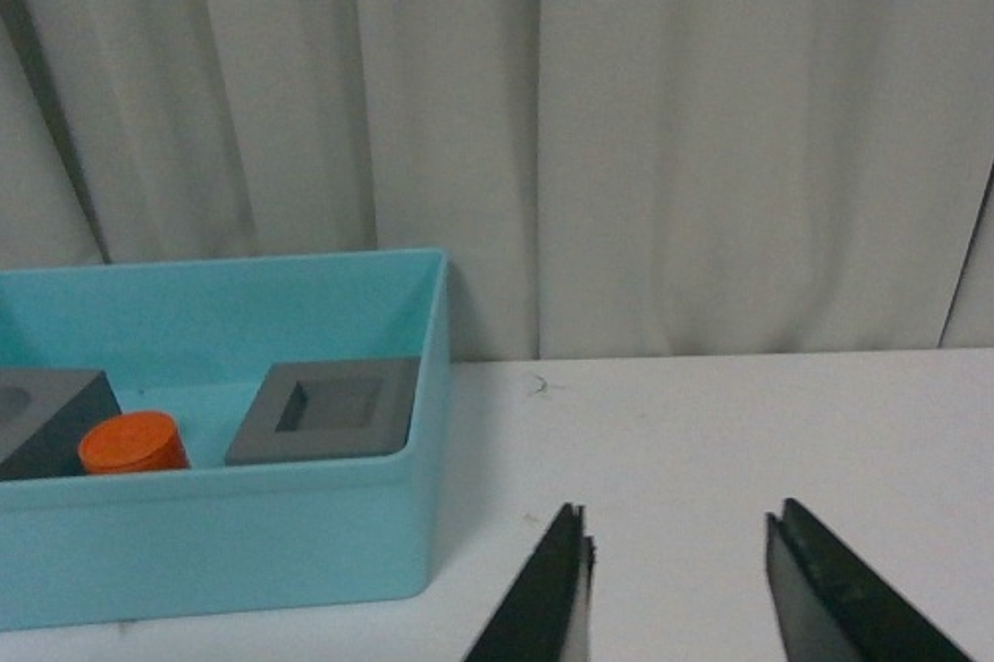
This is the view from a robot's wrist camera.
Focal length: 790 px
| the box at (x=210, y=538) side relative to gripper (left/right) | left |
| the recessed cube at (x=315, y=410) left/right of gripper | left |
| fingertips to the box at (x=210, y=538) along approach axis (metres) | 0.20 |
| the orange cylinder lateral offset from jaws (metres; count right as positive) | -0.24 |
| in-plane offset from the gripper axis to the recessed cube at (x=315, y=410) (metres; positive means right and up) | [-0.16, -0.19] |
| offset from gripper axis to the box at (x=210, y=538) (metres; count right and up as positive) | [-0.19, -0.20] |
